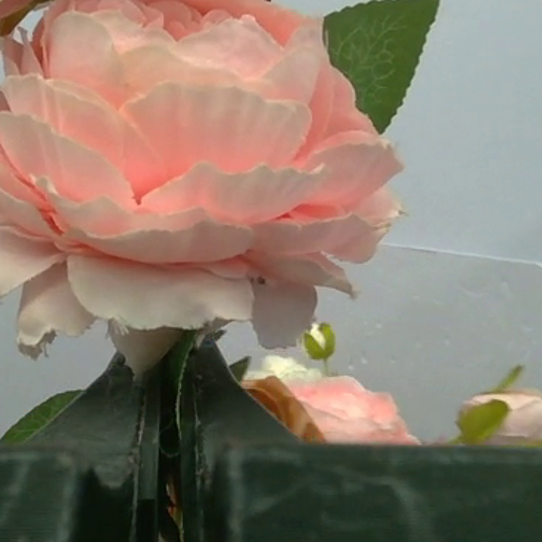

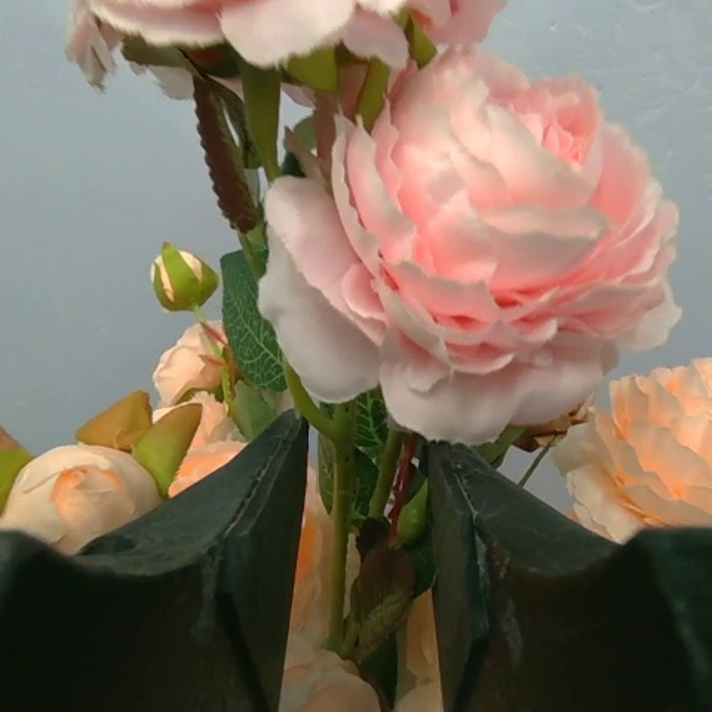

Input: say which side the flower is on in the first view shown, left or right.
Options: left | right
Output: left
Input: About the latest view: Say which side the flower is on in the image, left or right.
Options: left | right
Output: right
